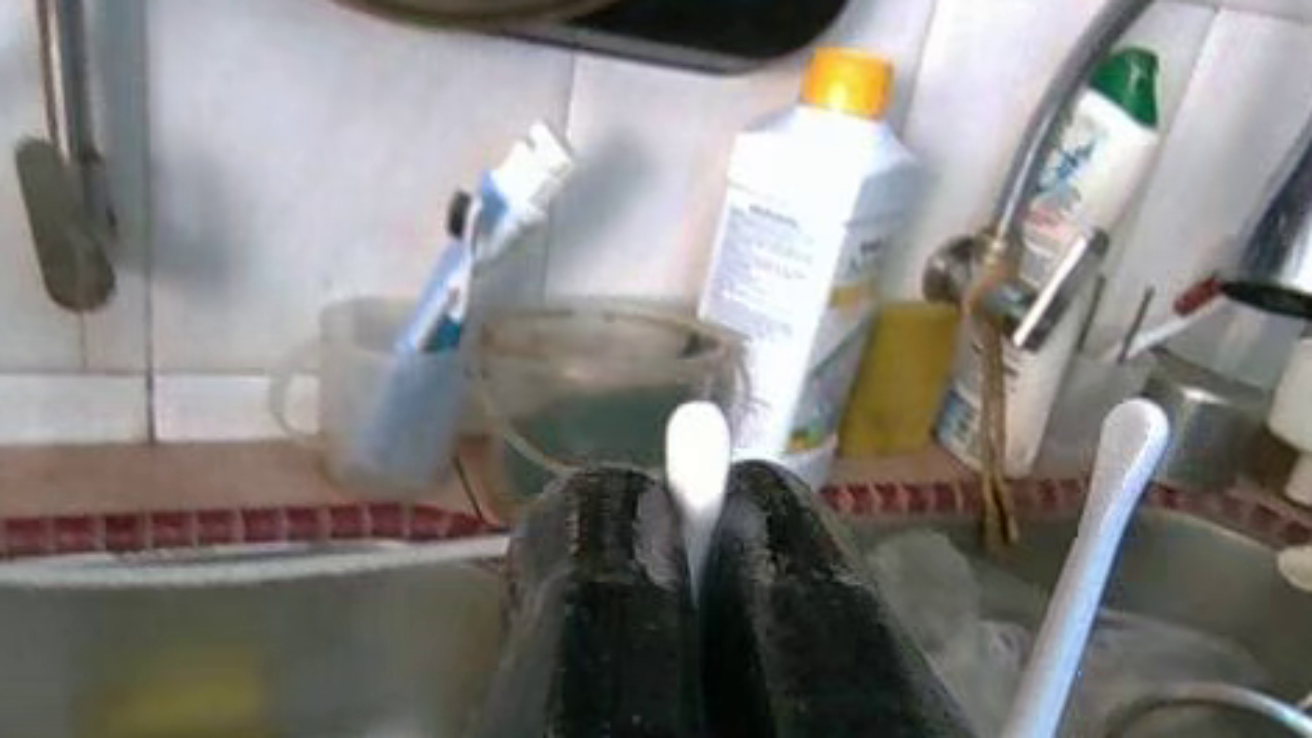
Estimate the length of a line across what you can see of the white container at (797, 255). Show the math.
Physical size ~ 8.0 cm
Edge pixels: (719, 230), (876, 280)
Apparent size = sqrt((876 - 719)**2 + (280 - 230)**2) = 165 px
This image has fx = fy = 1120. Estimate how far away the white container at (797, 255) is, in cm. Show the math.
Depth = focal length * physical size / apparent size = 1120 * 8.0 / 165 = 54.3 cm
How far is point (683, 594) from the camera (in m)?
0.08
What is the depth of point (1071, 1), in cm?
61.7
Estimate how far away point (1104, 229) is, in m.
0.61
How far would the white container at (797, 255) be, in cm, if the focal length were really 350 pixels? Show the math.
Depth = focal length * physical size / apparent size = 350 * 8.0 / 165 = 17.0 cm
